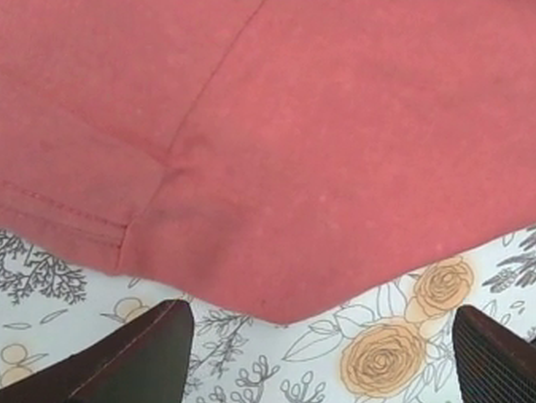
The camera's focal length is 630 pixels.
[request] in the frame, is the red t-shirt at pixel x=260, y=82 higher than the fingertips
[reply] yes
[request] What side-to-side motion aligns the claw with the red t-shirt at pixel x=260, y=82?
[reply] left 2.0 cm
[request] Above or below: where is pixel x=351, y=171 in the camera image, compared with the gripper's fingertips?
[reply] above
